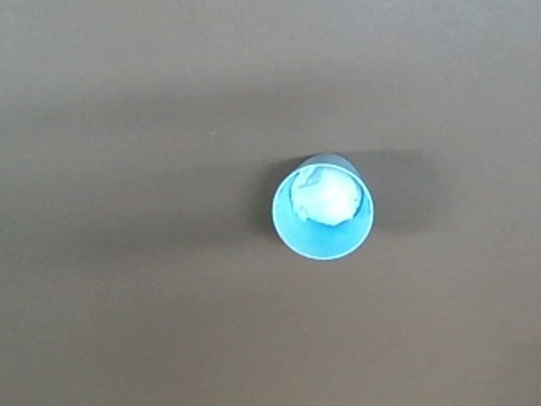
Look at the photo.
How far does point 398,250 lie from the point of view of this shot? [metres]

0.574 metres

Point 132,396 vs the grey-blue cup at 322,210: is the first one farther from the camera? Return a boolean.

True

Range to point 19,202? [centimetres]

61.0 centimetres

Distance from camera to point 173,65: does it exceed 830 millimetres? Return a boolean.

False

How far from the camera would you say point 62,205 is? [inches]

23.8 inches

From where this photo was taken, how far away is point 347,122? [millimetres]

547 millimetres

